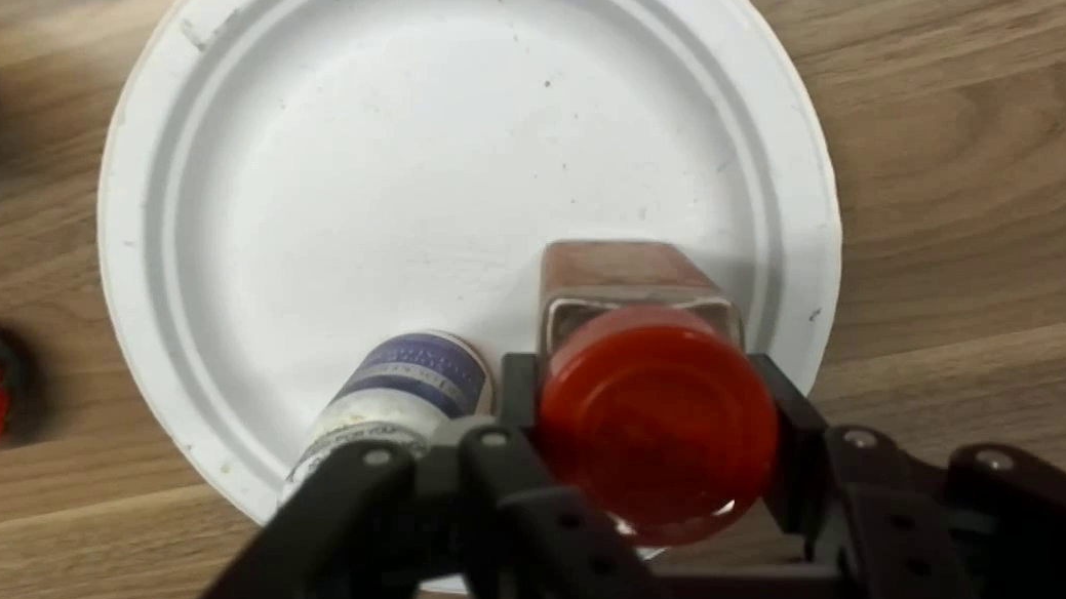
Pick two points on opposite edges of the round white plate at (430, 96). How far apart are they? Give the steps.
True span ≈ 20.8 cm
Opposite edges: (101, 262), (803, 91)
Span in pixels = √((803 - 101)² + (262 - 91)²) = 723 px
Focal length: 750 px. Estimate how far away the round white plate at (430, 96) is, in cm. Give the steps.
Distance from the camera = focal length · true span / span in pixels = 750 · 20.8 / 723 = 21.6 cm
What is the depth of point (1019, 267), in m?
0.226
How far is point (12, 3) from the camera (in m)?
0.234
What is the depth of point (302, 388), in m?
0.255
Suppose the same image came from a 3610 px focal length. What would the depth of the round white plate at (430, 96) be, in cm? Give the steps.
Distance from the camera = focal length · true span / span in pixels = 3610 · 20.8 / 723 = 103.9 cm
